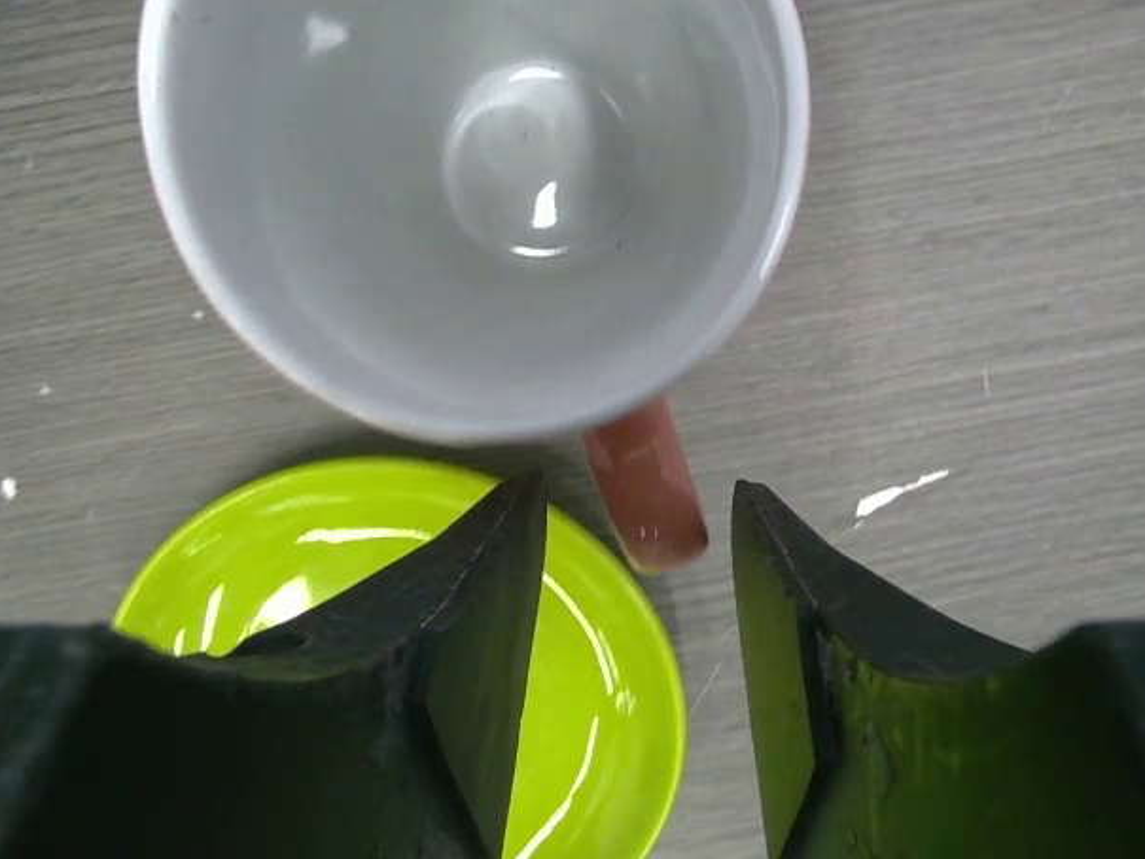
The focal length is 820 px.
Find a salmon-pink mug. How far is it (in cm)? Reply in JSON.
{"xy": [475, 140], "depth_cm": 19.6}
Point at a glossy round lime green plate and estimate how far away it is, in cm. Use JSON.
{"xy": [301, 532], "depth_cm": 20.4}
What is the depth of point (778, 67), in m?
0.101
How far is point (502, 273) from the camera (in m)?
0.196
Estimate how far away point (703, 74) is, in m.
0.117
